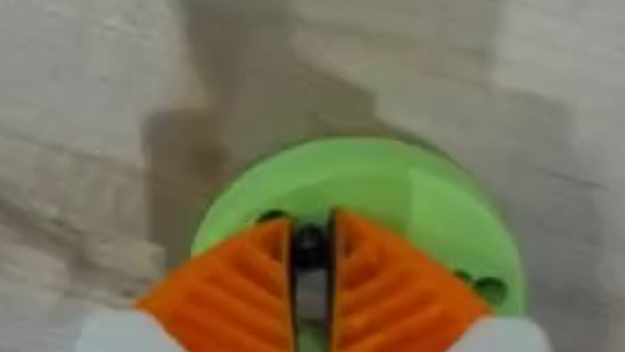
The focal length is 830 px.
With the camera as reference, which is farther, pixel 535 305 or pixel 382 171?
pixel 535 305

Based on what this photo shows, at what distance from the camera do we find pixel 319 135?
211 mm

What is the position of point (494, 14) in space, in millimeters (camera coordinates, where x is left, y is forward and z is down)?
(-43, 199, -38)

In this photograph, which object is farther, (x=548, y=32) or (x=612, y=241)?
(x=612, y=241)

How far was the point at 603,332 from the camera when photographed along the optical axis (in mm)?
245

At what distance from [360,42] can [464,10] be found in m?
0.025

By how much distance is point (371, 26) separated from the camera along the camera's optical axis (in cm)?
19.9

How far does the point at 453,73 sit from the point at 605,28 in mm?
37

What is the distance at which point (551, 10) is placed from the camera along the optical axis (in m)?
0.199

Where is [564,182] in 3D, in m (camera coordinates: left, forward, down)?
(-0.066, 0.221, 0.002)

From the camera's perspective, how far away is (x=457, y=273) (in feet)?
0.653

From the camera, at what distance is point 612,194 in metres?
0.223

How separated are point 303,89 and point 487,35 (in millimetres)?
46

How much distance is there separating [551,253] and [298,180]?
0.256 feet

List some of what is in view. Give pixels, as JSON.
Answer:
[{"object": "thin dark screw", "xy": [310, 287]}]

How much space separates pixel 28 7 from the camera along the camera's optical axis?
19.3 cm

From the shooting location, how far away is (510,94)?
208mm
